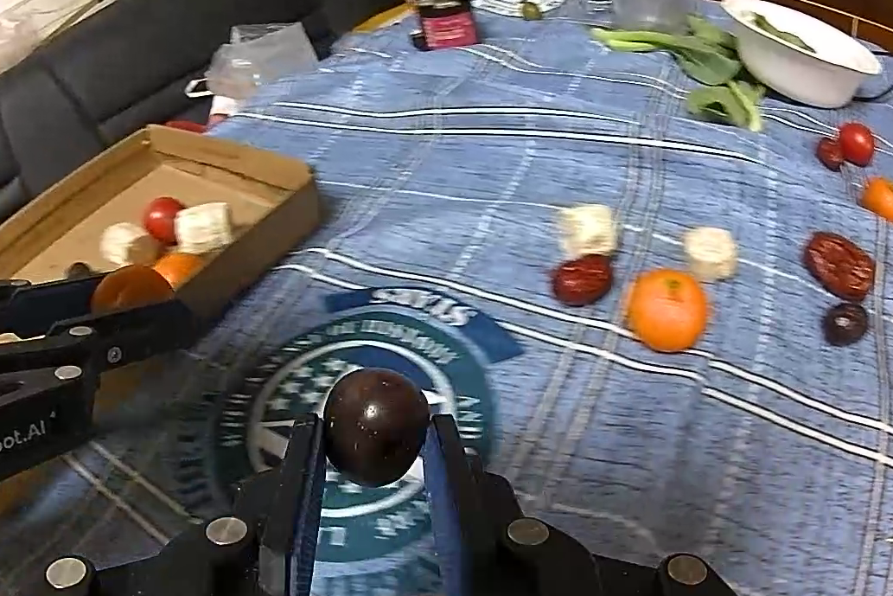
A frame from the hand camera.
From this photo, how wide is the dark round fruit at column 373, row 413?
2.2 centimeters.
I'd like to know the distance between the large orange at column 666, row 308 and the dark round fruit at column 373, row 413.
13.9 centimeters.
